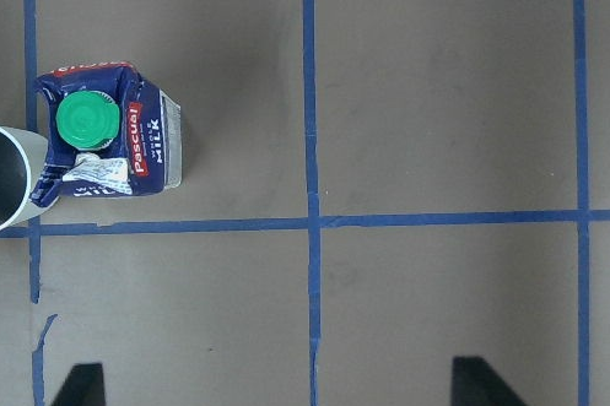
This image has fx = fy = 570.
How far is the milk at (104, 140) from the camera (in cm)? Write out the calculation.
Actual size: about 7.7 cm
Endpoints: (102, 63), (107, 196)
Apparent size = sqrt((107 - 102)^2 + (196 - 63)^2) = 133 px
Depth = focal length * actual size / apparent size = 570 * 7.7 / 133 = 33.0 cm
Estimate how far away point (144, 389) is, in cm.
50.5
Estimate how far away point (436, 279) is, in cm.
50.3
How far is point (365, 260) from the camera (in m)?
0.502
